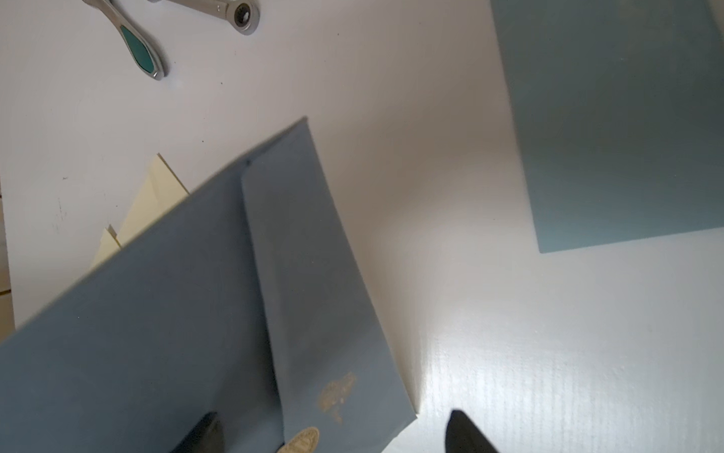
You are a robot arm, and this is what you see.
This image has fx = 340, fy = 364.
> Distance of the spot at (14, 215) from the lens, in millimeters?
425
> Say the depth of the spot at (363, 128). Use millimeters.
238
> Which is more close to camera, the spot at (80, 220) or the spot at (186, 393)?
spot at (186, 393)
